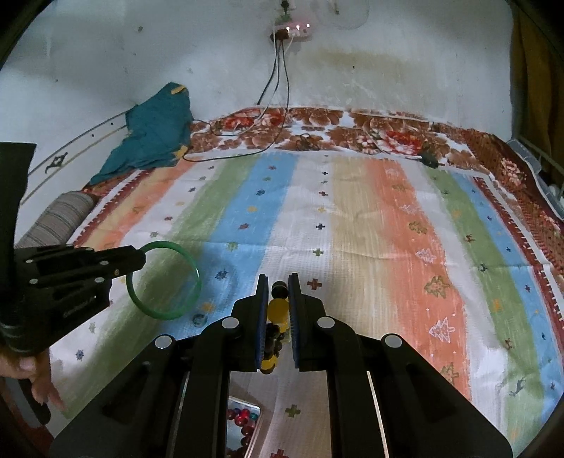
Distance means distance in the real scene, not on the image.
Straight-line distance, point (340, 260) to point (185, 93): 107.0 cm.
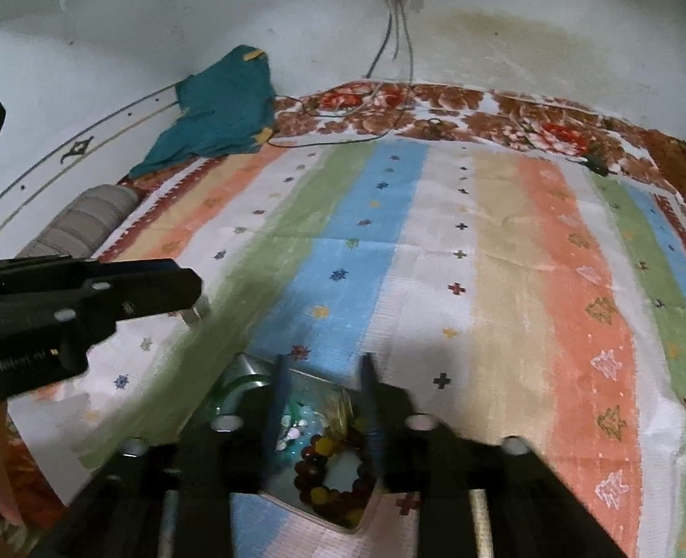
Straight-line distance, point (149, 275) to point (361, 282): 27.4 cm.
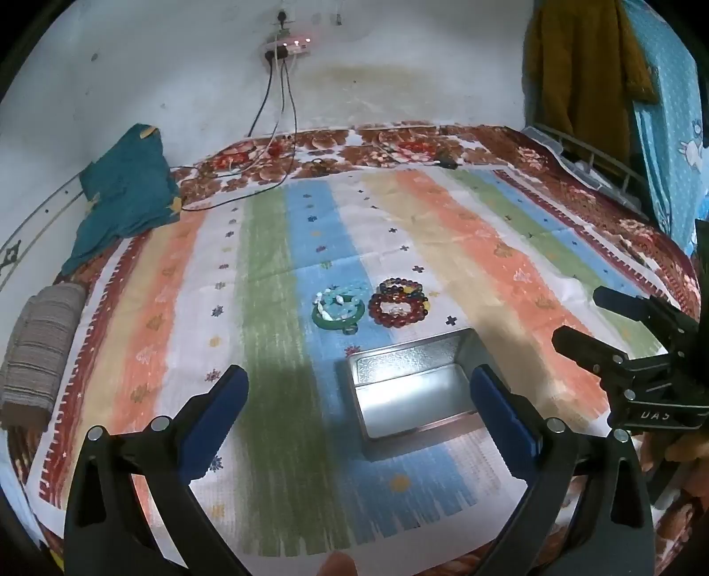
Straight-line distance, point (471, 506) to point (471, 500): 0.7 cm.
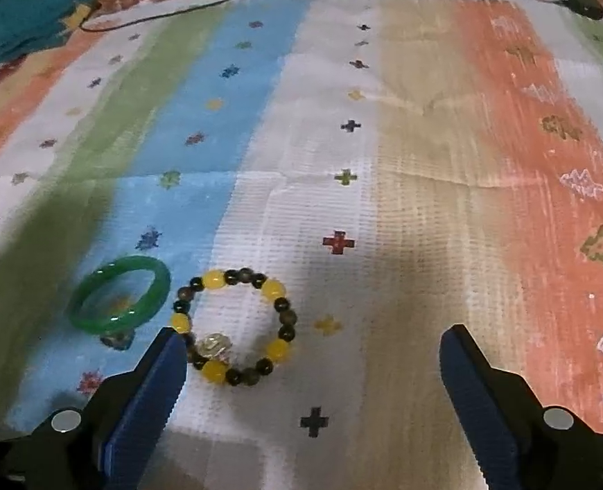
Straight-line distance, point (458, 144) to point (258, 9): 38.4 cm.
